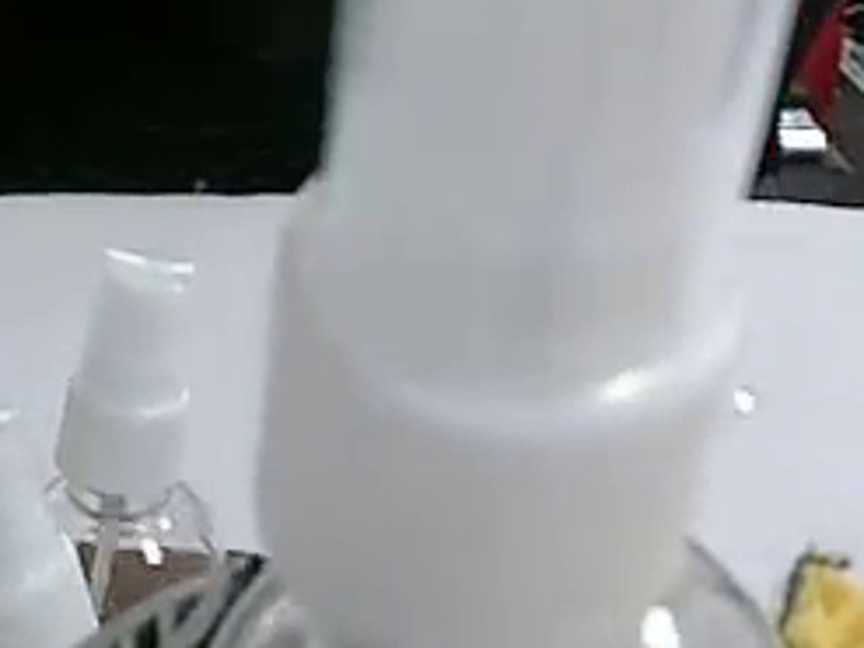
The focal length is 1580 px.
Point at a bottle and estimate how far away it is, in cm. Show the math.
Pixel: (127, 506)
Opposite edges: (58, 437), (187, 425)
Span in pixels = sqrt((187 - 58)^2 + (437 - 425)^2) = 130 px
Physical span: about 2.1 cm
Distance = focal length * physical span / span in pixels = 1580 * 2.1 / 130 = 25.5 cm
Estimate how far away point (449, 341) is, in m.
0.078
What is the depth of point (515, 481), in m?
0.080
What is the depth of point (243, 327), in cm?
43.2
